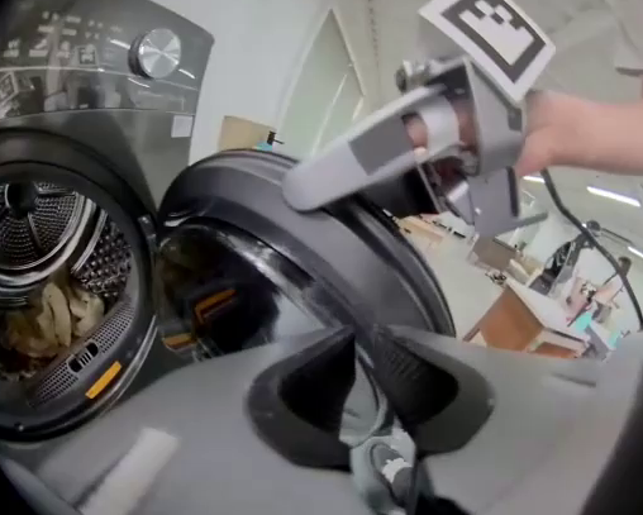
> How far back from the lens is the surface at (266, 74) in mm? Leave out the unit.
1045
> Quick one: depth of the surface at (265, 74) in mm? Leave out the unit.
1033
> How far is the surface at (266, 74) to the surface at (339, 276) in mm? Leave out the unit.
1696
> What distance separates the surface at (508, 192) from the camera in mm? Leave out the unit.
95
> What's nearer the camera in this picture, the surface at (437, 101) or the surface at (360, 94)?
surface at (437, 101)
> Where along the depth axis is the surface at (365, 244), counting from the camera in mm? Leave out the unit.
122
> How far is the surface at (265, 74) away from the surface at (365, 244) in mm? Leave out the unit.
1669
> Estimate the true distance between the surface at (437, 101) and the surface at (508, 192). Report lengths in mm. Leave out the unit.
86
